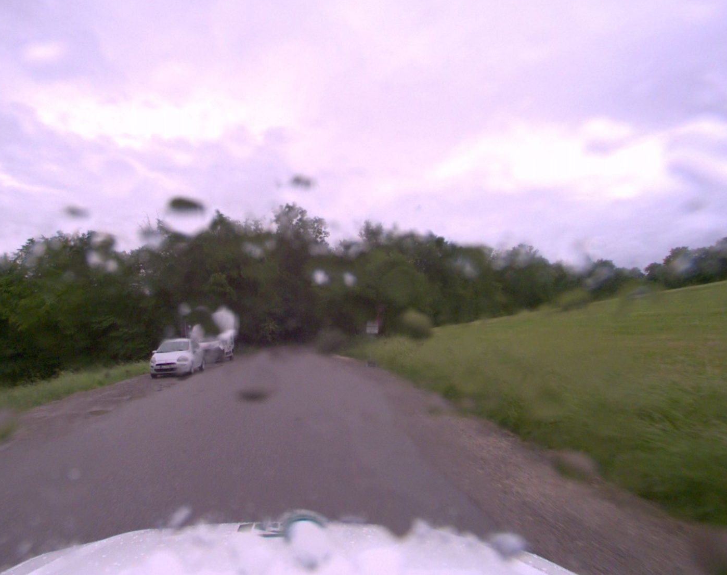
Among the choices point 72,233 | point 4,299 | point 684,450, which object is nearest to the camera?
point 684,450

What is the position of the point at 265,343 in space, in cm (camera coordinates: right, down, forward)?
(-1265, 689, 6241)

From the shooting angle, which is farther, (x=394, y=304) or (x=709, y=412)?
(x=394, y=304)

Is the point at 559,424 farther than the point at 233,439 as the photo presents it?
Yes

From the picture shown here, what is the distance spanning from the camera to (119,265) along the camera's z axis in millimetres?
52173

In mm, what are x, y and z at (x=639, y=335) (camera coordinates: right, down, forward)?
(8431, 1558, 17659)

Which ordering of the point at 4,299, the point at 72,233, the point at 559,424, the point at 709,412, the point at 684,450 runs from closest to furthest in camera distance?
the point at 684,450, the point at 709,412, the point at 559,424, the point at 4,299, the point at 72,233

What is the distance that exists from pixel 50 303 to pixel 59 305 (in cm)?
72

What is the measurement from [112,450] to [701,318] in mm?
19977

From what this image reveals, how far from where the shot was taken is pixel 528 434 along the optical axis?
8.33 m

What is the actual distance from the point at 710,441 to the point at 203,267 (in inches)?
1742

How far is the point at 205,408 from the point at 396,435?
424cm

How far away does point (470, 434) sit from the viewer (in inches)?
322

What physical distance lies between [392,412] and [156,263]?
41741 millimetres

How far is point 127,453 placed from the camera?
19.1 feet

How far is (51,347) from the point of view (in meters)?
44.7

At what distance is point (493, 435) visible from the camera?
8394 millimetres

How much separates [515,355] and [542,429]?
544 cm

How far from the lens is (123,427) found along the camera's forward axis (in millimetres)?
7461

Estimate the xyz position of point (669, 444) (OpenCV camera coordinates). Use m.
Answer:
(2.89, 1.53, 5.41)

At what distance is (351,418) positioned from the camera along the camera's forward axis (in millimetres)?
8578

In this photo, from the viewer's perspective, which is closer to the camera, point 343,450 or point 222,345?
point 343,450

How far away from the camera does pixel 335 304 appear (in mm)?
39422
